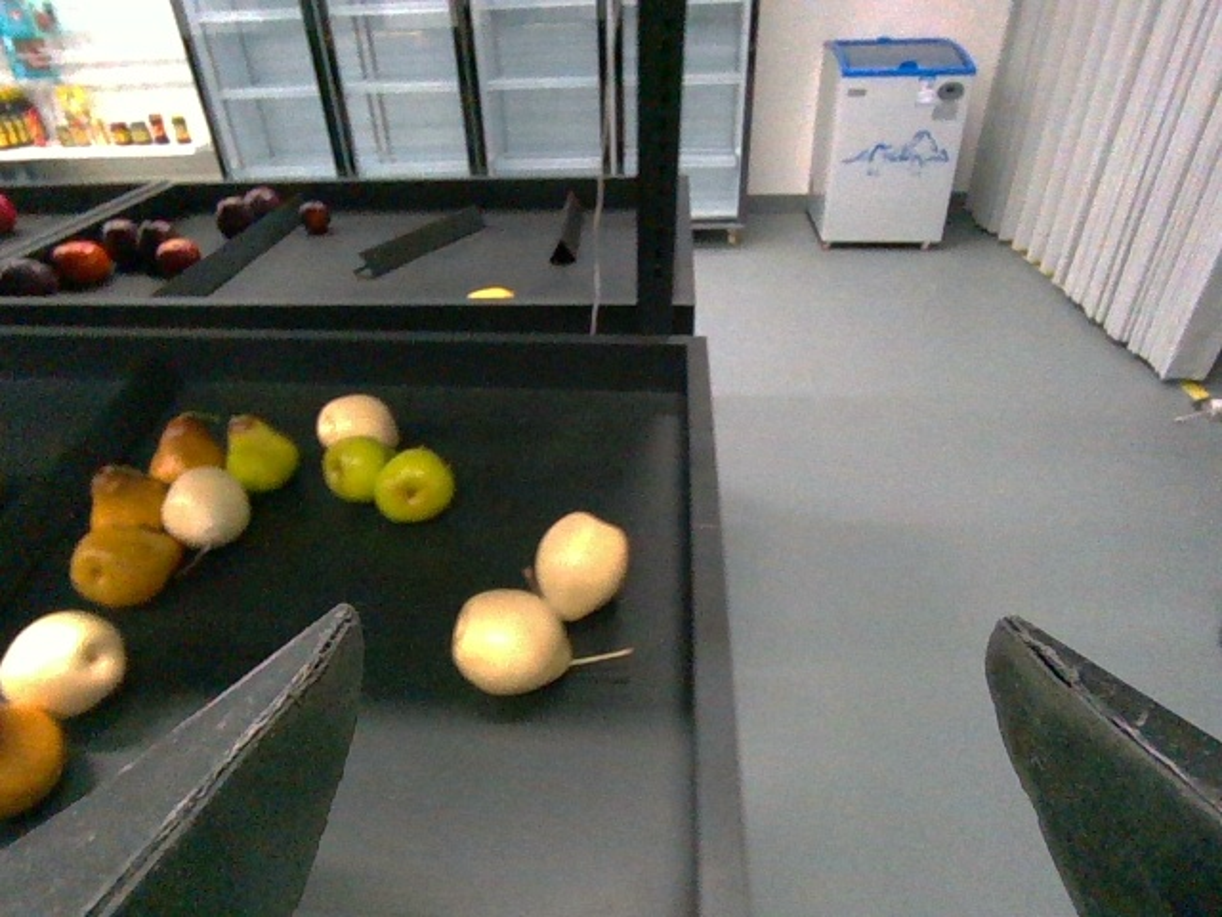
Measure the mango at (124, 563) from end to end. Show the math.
Actual span: about 7.8 cm
Endpoints: (115, 608), (133, 524)
Span in pixels = sqrt((133 - 115)^2 + (608 - 524)^2) = 86 px
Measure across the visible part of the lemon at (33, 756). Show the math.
Actual span: about 7.2 cm
Endpoints: (33, 703), (33, 807)
Span in pixels = 807 - 703 = 104 px
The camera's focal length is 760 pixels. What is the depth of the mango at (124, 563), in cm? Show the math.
Depth = focal length * actual span / span in pixels = 760 * 7.8 / 86 = 68.9 cm
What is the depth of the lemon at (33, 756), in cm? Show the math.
Depth = focal length * actual span / span in pixels = 760 * 7.2 / 104 = 52.6 cm
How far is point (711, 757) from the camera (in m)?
0.484
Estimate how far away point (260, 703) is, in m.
0.078
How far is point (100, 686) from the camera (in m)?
0.591
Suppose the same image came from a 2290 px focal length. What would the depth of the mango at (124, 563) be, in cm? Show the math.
Depth = focal length * actual span / span in pixels = 2290 * 7.8 / 86 = 207.7 cm
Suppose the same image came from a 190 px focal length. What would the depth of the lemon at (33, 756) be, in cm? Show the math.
Depth = focal length * actual span / span in pixels = 190 * 7.2 / 104 = 13.2 cm
